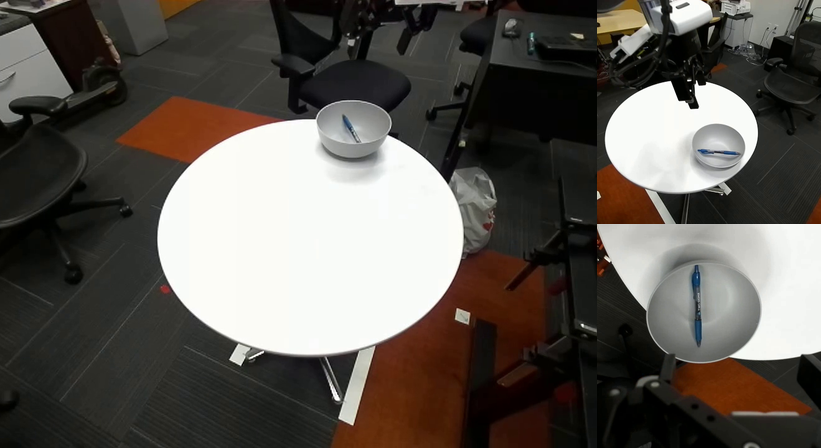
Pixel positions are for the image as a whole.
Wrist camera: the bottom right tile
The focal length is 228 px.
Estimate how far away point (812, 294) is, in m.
0.422
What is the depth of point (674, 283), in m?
0.373
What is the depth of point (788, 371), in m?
1.559
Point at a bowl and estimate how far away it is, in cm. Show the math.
Position in the image: (733, 314)
Opposite edges: (686, 361), (720, 263)
Size in pixels = sqrt((720 - 686)^2 + (361 - 263)^2) = 104 px
Physical size: about 16.7 cm
Depth = focal length * physical size / size in pixels = 228 * 16.7 / 104 = 36.6 cm
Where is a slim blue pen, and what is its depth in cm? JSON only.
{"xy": [697, 306], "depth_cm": 39.5}
